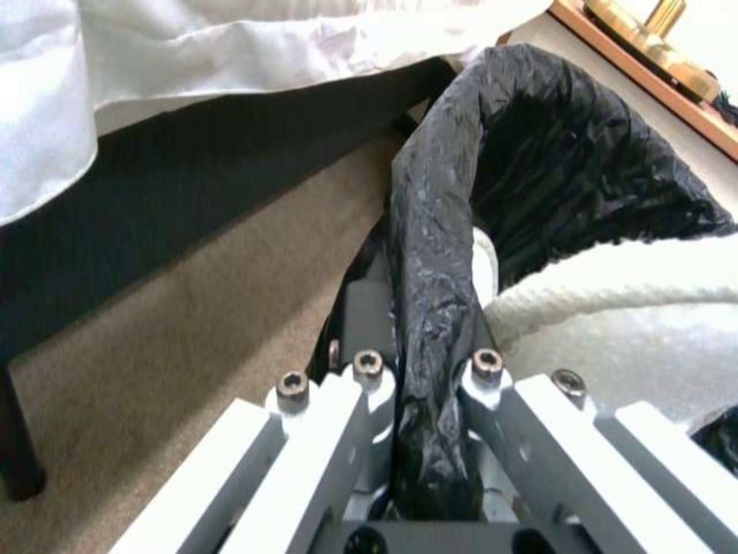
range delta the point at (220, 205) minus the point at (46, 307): 8 cm
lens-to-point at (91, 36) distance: 11 cm
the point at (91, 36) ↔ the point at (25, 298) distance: 19 cm
